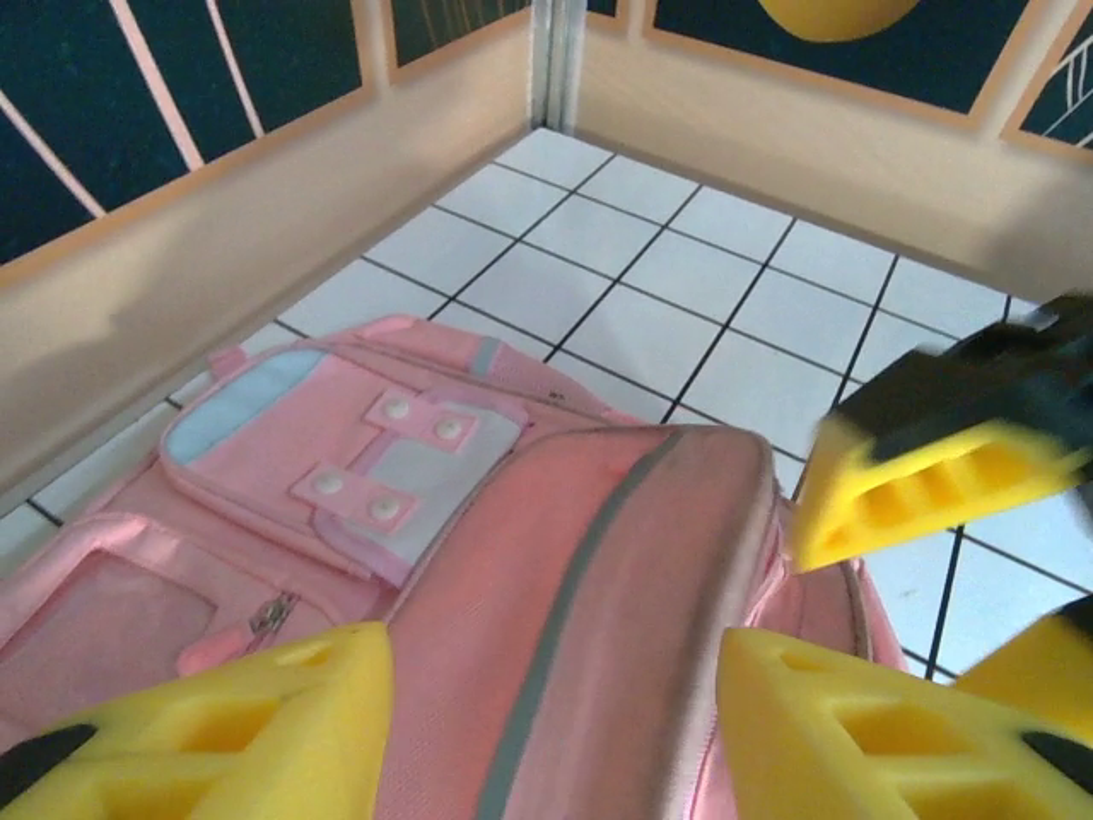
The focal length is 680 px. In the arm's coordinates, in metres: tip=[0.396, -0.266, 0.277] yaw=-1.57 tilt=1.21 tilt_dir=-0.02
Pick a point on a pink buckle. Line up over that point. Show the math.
Pink buckle: pixel (400, 410)
Spot straight below the gripper: below the picture
Offset right in the picture ≈ -0.073 m
Offset up in the picture ≈ 0.216 m
Picture right, in the arm's axes = (cos(yaw), sin(yaw)) = (cos(-1.57), sin(-1.57)) = (0.001, -1.000)
Picture up, in the arm's axes = (-sin(yaw), cos(yaw)) = (1.000, 0.001)
Move = offset right × picture right + offset up × picture up = -0.073 × (0.001, -1.000) + 0.216 × (1.000, 0.001) = (0.216, 0.073) m
Target = tip + move = (0.396, -0.266) + (0.216, 0.073) = (0.612, -0.193) m
Distance to move = √(0.216² + 0.073²) = 0.228 m
Lined up to begin with (within 0.02 m)? 0.228 ≥ 0.02, so no
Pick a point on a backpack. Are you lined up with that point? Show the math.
Backpack: pixel (555, 554)
Spot straight below the gripper: below the picture
Offset right in the picture ≈ 0.012 m
Offset up in the picture ≈ 0.123 m
Picture right, in the arm's axes = (cos(yaw), sin(yaw)) = (cos(-1.57), sin(-1.57)) = (0.001, -1.000)
Picture up, in the arm's axes = (-sin(yaw), cos(yaw)) = (1.000, 0.001)
Move = offset right × picture right + offset up × picture up = 0.012 × (0.001, -1.000) + 0.123 × (1.000, 0.001) = (0.123, -0.012) m
Target = tip + move = (0.396, -0.266) + (0.123, -0.012) = (0.519, -0.278) m
Distance to move = √(0.123² + (-0.012)²) = 0.124 m
Lined up (within 0.02 m)? 0.124 ≥ 0.02, so no
